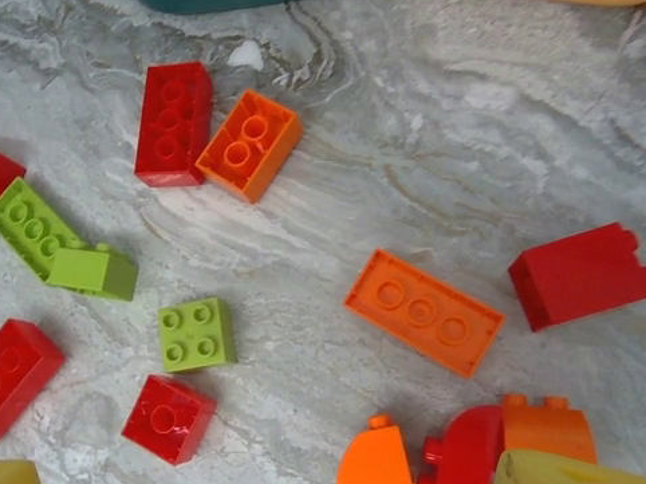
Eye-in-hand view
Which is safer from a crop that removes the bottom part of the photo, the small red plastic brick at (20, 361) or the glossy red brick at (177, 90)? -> the glossy red brick
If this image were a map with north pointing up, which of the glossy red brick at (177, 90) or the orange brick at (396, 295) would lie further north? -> the glossy red brick
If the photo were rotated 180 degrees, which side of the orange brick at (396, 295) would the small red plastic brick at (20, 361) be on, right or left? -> right
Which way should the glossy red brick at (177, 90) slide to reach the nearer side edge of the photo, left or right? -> left
